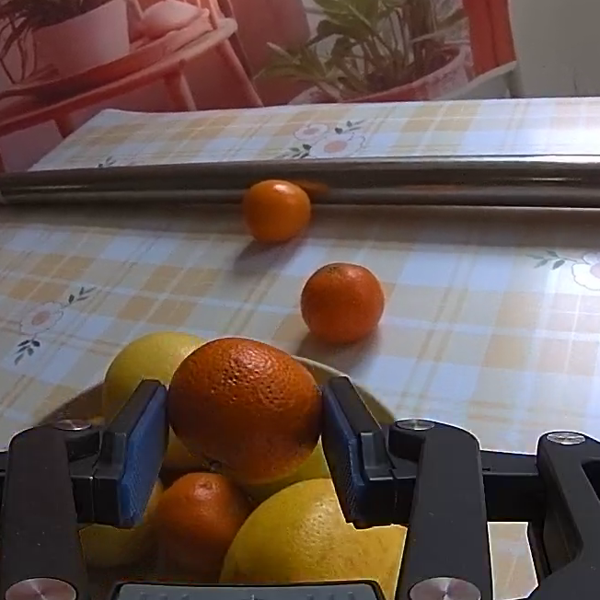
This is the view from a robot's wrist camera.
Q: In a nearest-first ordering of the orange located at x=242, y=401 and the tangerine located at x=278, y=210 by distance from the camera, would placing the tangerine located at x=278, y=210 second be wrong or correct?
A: Correct
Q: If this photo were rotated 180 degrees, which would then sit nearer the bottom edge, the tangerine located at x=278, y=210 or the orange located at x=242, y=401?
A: The tangerine
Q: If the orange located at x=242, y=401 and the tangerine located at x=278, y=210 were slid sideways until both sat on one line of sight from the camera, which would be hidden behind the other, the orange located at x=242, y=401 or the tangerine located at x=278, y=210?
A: The tangerine
